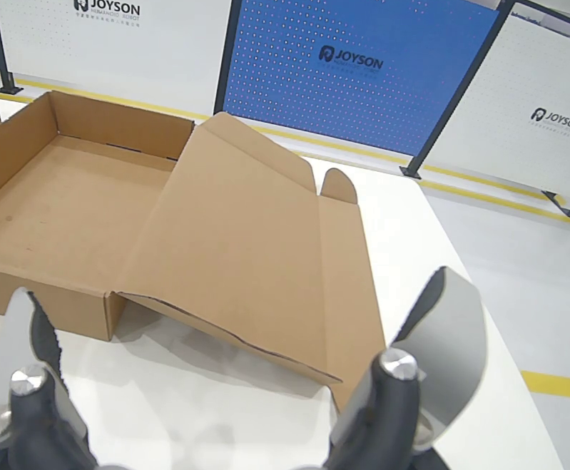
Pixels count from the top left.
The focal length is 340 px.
Need depth of the surface at (556, 65) from the camera.
=> approximately 7.7 feet
Is the gap between the camera and the surface at (285, 118) smaller than 10 feet? (Y/N)
=> Y
Let me know the depth of the surface at (521, 41).
=> approximately 7.4 feet
How far from the camera would you say the surface at (546, 307) is?
=> approximately 6.3 feet
Tell me the distance from the viewpoint to the surface at (359, 93).
=> approximately 8.0 feet
